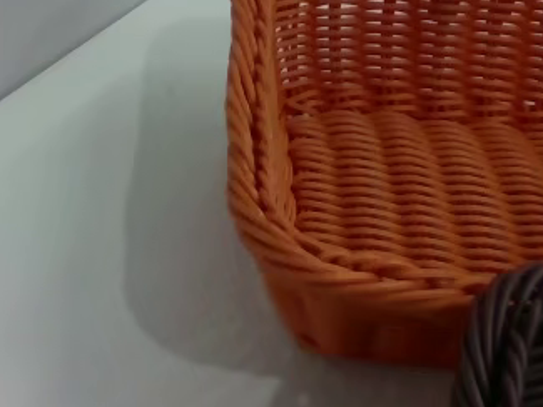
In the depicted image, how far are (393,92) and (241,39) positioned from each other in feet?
0.41

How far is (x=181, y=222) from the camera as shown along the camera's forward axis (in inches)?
16.71

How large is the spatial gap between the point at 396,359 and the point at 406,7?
0.539ft

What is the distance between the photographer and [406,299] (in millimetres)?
309

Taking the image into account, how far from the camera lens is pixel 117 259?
40.5 cm

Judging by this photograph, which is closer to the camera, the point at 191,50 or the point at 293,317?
the point at 293,317

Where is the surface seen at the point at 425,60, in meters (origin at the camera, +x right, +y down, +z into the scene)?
(0.070, -0.065, 0.470)

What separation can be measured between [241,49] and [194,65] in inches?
5.06

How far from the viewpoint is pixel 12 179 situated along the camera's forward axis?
423mm

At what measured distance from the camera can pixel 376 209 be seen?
431 millimetres

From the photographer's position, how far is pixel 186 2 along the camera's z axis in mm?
521

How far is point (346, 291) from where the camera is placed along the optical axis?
30.7cm

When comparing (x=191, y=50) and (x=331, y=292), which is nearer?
(x=331, y=292)

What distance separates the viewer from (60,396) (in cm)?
36.1

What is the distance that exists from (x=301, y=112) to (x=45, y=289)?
147mm

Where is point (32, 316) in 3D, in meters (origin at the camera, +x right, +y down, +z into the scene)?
(-0.090, 0.043, 0.381)

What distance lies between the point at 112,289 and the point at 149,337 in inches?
1.02

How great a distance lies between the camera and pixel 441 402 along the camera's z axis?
15.37 inches

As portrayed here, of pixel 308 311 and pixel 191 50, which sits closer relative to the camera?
pixel 308 311

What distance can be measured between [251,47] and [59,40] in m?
0.14

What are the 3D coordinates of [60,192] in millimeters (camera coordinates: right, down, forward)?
(-88, -4, 423)
